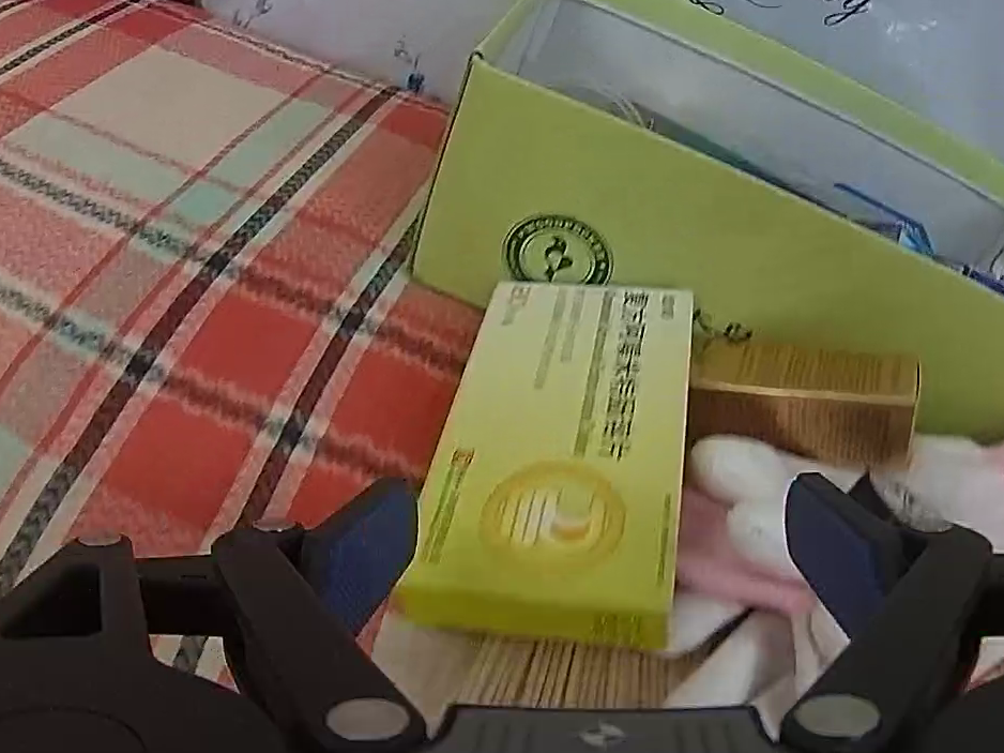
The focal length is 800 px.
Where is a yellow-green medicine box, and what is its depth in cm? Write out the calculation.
Location: (554, 479)
Opposite edges: (439, 445), (682, 471)
Apparent size = sqrt((682 - 439)**2 + (471 - 445)**2) = 244 px
Physical size ~ 6.4 cm
Distance from the camera = focal length * physical size / apparent size = 800 * 6.4 / 244 = 21.0 cm
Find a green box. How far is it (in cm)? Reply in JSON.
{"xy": [572, 175], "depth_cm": 23.9}
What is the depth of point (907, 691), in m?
0.063
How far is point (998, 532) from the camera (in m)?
0.226
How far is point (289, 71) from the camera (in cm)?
34.8
